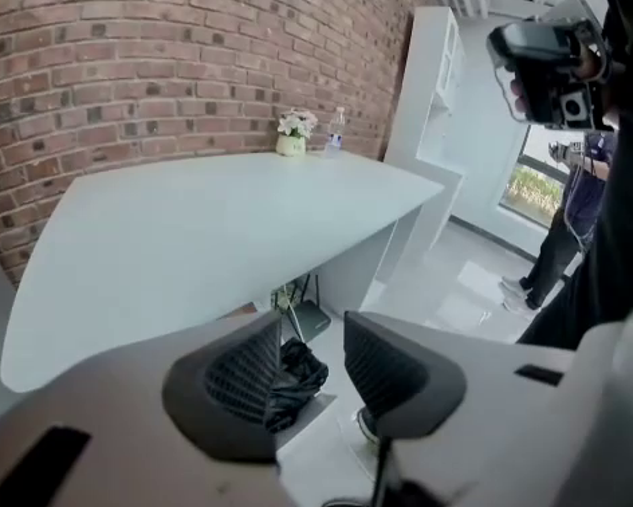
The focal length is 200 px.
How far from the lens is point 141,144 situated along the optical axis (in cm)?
42.9

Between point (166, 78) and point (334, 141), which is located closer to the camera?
point (166, 78)

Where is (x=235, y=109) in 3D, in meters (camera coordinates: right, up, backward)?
(-0.293, 0.504, -0.574)

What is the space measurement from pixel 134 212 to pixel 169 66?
1.542 ft

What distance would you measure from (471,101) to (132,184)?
3.193 meters

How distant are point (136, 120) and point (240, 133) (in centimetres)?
36.5

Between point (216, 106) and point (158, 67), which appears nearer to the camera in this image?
point (158, 67)

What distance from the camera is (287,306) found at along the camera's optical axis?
0.999m

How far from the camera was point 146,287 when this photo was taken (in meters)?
0.191

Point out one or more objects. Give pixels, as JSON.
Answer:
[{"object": "umbrella", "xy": [290, 377]}]

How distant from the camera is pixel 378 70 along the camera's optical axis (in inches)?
37.89

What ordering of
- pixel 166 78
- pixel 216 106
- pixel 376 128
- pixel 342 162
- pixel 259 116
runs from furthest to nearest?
1. pixel 376 128
2. pixel 342 162
3. pixel 259 116
4. pixel 216 106
5. pixel 166 78

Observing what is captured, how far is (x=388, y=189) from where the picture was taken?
60.5 cm

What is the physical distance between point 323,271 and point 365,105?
108.1cm

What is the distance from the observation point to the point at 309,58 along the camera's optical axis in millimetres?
625

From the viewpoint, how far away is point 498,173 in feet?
6.325

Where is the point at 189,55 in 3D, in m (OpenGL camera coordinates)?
(-0.384, 0.569, -0.361)

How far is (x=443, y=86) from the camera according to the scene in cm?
109.3
